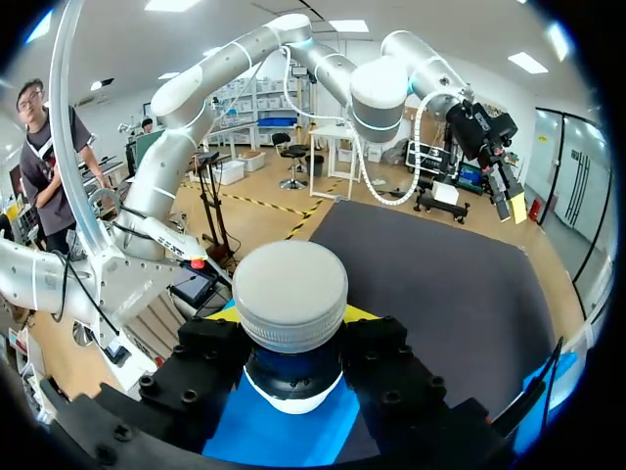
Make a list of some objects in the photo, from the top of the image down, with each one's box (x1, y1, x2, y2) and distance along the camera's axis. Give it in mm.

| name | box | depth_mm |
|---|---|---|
| white storage box | [268, 97, 282, 109] | 3593 |
| white table | [205, 122, 258, 159] | 2500 |
| white table | [309, 125, 361, 200] | 1914 |
| black stool | [272, 133, 308, 190] | 2327 |
| white storage box | [368, 144, 382, 163] | 3481 |
| white storage box | [337, 149, 352, 163] | 3179 |
| white storage box | [238, 152, 266, 172] | 2886 |
| black tripod | [198, 152, 234, 264] | 1418 |
| black trash bin | [305, 155, 325, 177] | 2656 |
| white storage box | [212, 161, 245, 185] | 2528 |
| white storage box | [431, 181, 459, 205] | 1890 |

